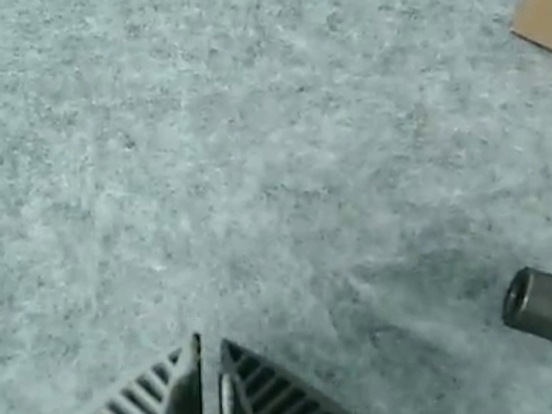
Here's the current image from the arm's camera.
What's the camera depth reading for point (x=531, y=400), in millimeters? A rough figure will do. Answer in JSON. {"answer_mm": 171}
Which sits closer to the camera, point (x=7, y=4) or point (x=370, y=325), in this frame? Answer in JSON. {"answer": "point (x=370, y=325)"}
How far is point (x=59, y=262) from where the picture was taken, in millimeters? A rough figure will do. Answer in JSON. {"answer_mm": 173}
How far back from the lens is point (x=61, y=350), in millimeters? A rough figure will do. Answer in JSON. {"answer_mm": 165}
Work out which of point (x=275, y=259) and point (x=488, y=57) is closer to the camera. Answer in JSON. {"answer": "point (x=275, y=259)"}
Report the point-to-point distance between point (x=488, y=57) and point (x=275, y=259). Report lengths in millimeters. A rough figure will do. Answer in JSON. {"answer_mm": 97}
